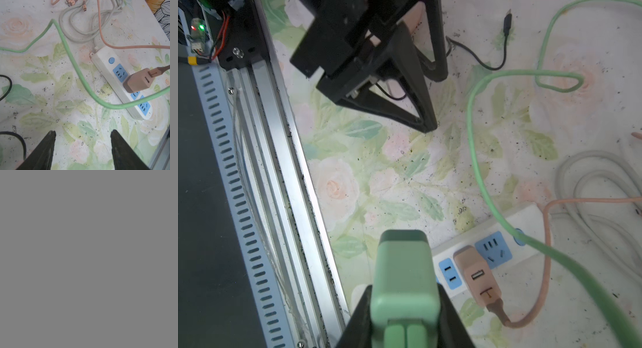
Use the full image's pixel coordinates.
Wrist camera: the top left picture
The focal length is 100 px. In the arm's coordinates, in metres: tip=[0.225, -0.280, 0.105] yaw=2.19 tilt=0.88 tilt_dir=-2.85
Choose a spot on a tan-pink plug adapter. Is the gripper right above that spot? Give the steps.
Tan-pink plug adapter: at (137, 80)
Going straight down, the gripper lands at: (64, 129)
Offset right in the picture: about 0.122 m
Offset up in the picture: about 0.080 m
Picture right, in the arm's axes = (cos(yaw), sin(yaw)) = (cos(2.19), sin(2.19)) = (-0.580, 0.814)
Picture up, in the arm's axes = (-sin(yaw), cos(yaw)) = (-0.814, -0.580)
Move = offset right * picture right + offset up * picture up = 0.122 * (-0.580, 0.814) + 0.080 * (-0.814, -0.580) = (-0.136, 0.053) m
New position = tip + move = (0.225, -0.280) + (-0.136, 0.053) = (0.089, -0.227) m
Length of the move = sqrt((-0.136)^2 + 0.053^2) = 0.146 m
Lined up (within 0.02 m)? 0.146 >= 0.02, so no
